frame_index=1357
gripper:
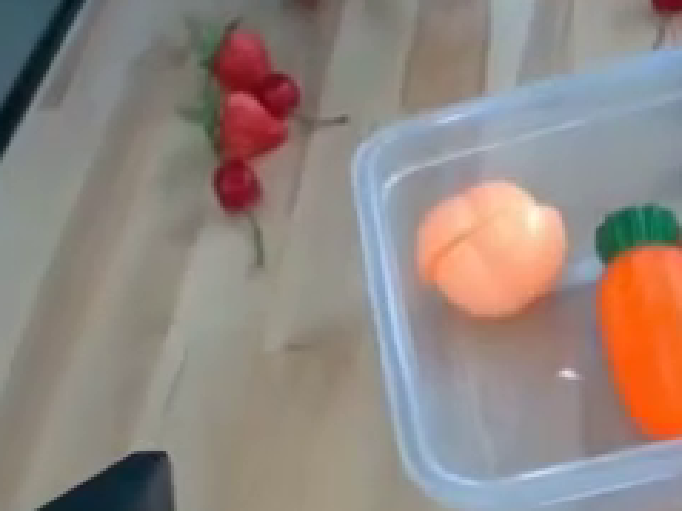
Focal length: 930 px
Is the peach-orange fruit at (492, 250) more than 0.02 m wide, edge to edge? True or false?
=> True
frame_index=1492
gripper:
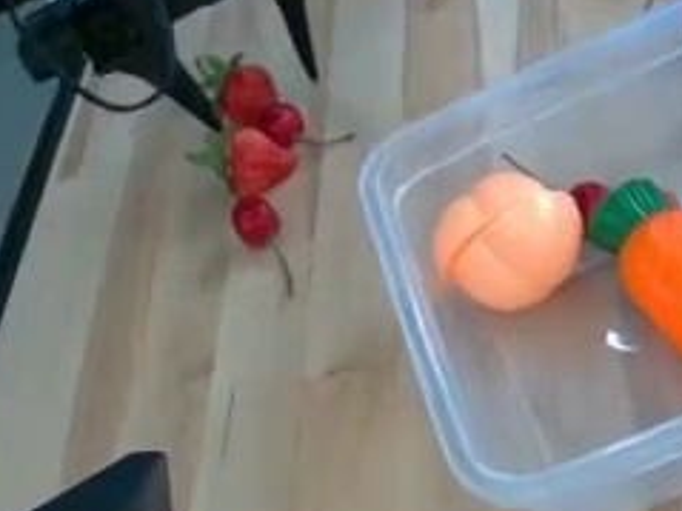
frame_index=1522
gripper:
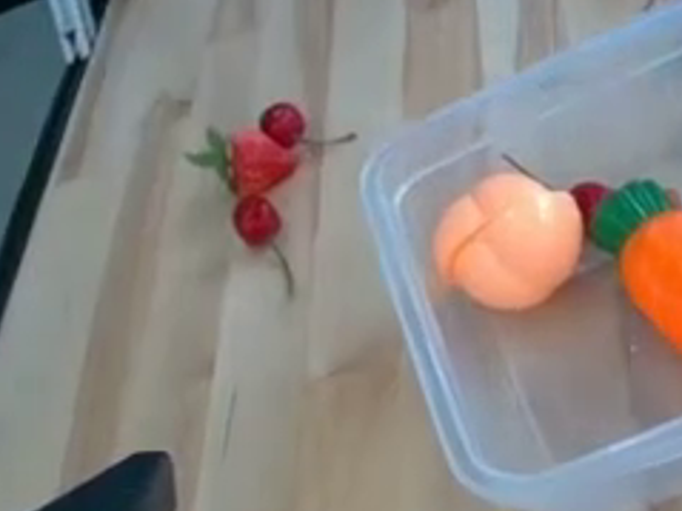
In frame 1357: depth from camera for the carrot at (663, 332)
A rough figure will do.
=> About 0.31 m
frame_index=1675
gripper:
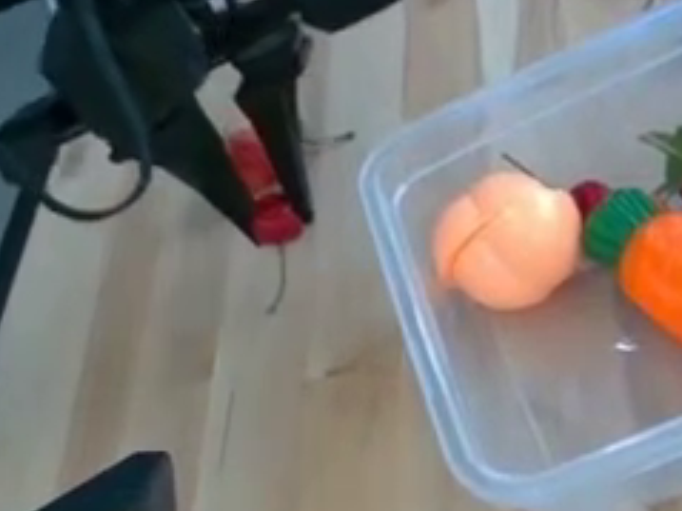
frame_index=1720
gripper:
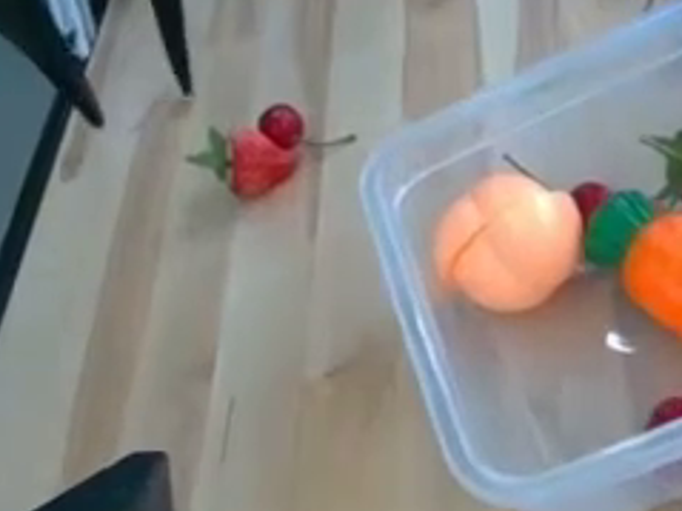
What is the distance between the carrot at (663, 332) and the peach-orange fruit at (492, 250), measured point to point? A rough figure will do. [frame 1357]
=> About 0.07 m
